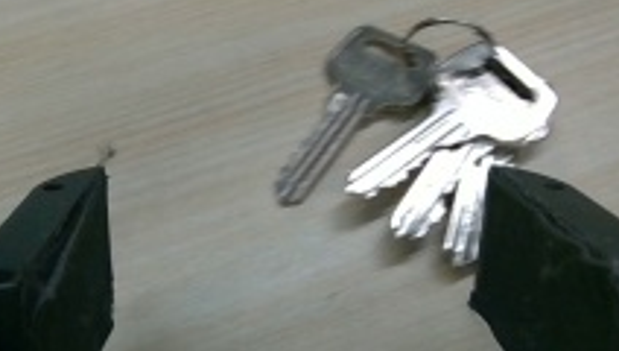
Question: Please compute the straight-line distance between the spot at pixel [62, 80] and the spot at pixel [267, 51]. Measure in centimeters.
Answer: 4.8 cm

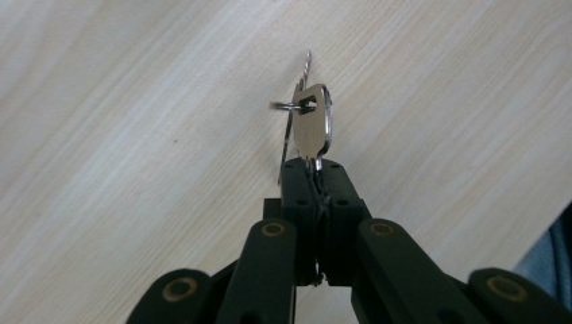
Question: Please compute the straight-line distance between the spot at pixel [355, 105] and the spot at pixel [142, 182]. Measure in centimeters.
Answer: 11.8 cm

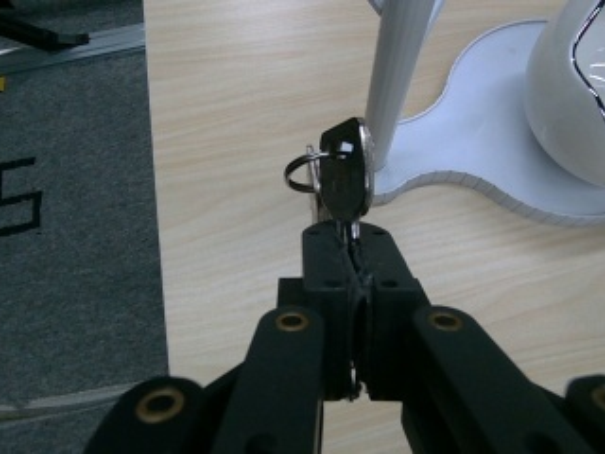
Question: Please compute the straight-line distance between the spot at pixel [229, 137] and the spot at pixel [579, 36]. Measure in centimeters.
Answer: 22.6 cm

